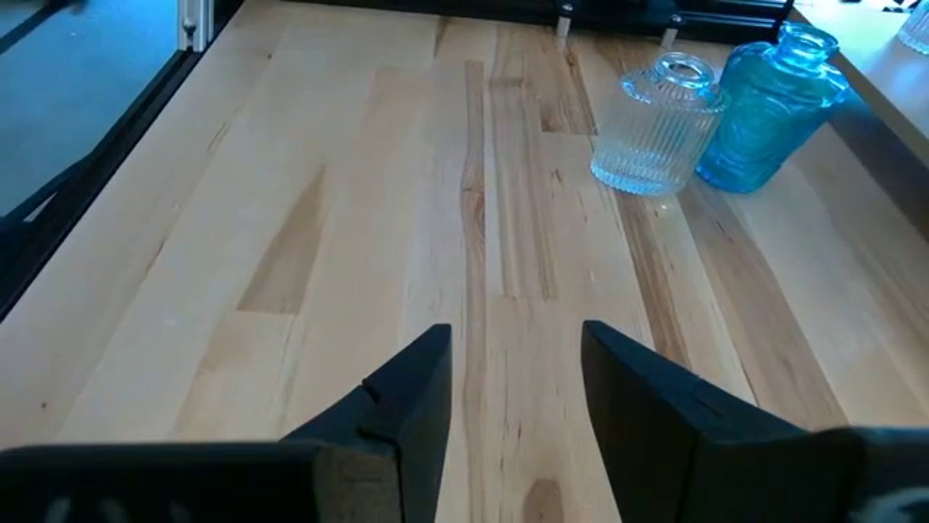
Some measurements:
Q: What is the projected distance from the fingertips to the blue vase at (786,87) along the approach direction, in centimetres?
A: 19.7 cm
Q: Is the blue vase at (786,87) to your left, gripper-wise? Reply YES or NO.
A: NO
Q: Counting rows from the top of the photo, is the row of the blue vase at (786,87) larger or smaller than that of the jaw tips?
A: smaller
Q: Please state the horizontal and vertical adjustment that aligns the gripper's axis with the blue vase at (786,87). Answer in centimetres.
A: 17.3 cm to the right, 5.5 cm up
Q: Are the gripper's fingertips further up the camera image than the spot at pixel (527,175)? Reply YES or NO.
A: NO
